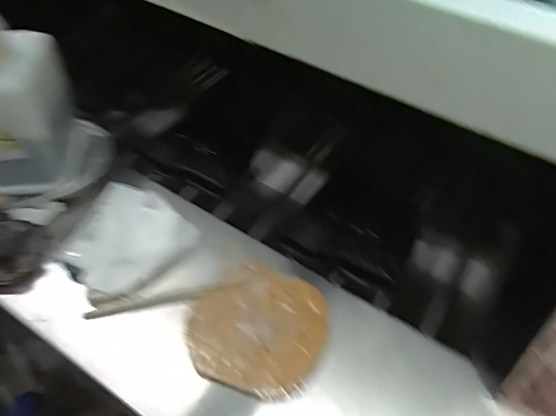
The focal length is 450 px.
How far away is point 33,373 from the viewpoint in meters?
0.816

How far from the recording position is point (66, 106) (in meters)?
0.729

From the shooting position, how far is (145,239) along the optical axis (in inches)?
21.93

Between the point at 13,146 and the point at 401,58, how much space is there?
0.496 m

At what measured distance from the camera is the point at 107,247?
545mm

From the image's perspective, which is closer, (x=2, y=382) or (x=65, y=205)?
(x=65, y=205)

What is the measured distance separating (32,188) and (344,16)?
1.466 feet

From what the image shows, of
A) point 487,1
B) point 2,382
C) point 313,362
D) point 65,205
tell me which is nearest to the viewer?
point 487,1

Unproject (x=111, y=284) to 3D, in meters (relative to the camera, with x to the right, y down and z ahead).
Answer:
(-0.195, 0.089, 0.528)

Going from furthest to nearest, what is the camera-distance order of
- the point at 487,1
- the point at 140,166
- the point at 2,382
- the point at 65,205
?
the point at 2,382 → the point at 140,166 → the point at 65,205 → the point at 487,1

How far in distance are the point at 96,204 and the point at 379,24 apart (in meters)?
0.412

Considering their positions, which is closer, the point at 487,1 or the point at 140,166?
the point at 487,1

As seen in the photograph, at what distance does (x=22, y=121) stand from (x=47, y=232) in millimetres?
141

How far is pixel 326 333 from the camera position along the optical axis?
51.7 cm

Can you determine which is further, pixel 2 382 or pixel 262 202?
pixel 2 382

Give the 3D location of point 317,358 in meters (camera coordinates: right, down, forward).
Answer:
(0.044, 0.166, 0.499)

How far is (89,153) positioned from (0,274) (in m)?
0.197

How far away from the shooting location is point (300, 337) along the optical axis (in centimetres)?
50.5

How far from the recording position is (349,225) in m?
0.604

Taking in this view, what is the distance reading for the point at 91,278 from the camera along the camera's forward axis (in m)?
0.523

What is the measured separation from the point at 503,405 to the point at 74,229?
530mm

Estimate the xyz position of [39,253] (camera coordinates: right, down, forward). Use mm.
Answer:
(-291, 55, 552)

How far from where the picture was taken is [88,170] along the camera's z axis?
0.631m
